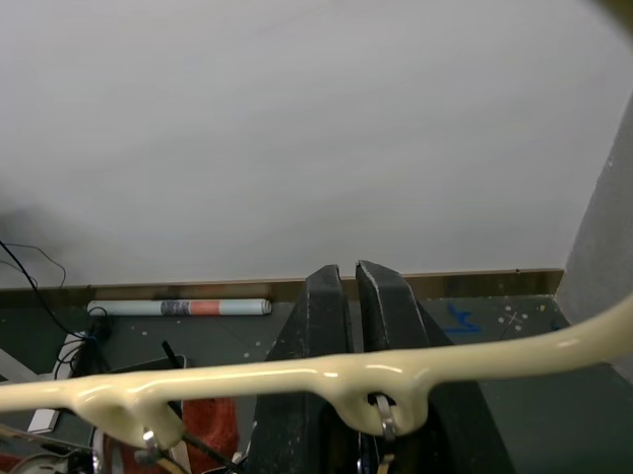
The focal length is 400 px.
Question: Checking: how far is the spot at pixel (x=598, y=167) from the spot at pixel (x=388, y=392) in millimeters? Tell me briefly.
Answer: I get 950 mm.

Question: How far back from the lens is the spot at pixel (x=495, y=354) in millimeters? Tell me briefly.
Answer: I'd estimate 70 mm.

Question: Please verify whether the lens is less than 1500 mm from the spot at pixel (x=170, y=303). Return a boolean.
Answer: true

